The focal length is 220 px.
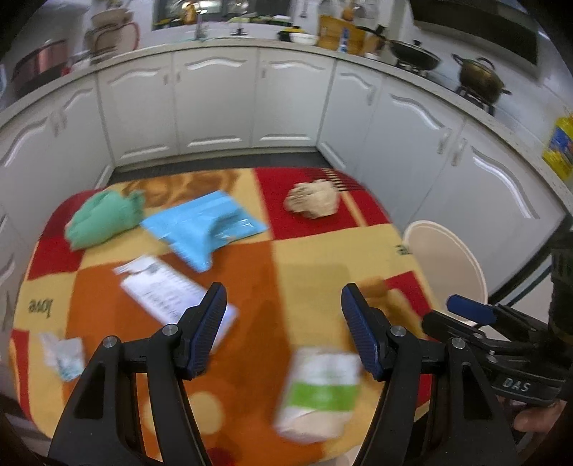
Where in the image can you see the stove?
(476, 99)

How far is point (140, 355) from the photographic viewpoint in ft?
0.201

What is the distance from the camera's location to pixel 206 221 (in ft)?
0.646

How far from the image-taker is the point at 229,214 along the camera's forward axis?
0.728 ft

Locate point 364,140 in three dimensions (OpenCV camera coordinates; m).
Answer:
(0.403, -0.469, 0.978)

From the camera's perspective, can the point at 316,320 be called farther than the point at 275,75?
No

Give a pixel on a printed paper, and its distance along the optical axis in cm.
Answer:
(172, 290), 17.4 cm

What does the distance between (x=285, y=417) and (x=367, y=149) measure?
1.090 metres

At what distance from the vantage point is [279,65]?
0.948 metres

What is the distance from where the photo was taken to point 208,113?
1.059 metres

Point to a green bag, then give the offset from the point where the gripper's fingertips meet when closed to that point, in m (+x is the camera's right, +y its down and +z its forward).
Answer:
(102, 219), offset (-0.214, -0.053, 0.066)

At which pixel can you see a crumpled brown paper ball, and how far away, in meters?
[313,199], 0.264 meters

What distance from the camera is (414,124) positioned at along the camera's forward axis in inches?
25.99

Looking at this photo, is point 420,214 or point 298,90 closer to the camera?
point 420,214

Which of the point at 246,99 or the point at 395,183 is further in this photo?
the point at 246,99

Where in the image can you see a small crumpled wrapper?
(64, 353)

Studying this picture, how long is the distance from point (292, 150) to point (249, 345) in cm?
142.7

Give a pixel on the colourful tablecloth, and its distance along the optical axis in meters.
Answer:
(304, 251), 0.250 meters

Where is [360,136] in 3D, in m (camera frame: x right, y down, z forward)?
(0.393, -0.498, 0.996)

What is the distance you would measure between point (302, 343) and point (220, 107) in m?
1.246

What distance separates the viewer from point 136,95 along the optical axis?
31.50 inches

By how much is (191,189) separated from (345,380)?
0.301 m

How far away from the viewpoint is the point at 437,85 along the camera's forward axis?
47.8 centimetres
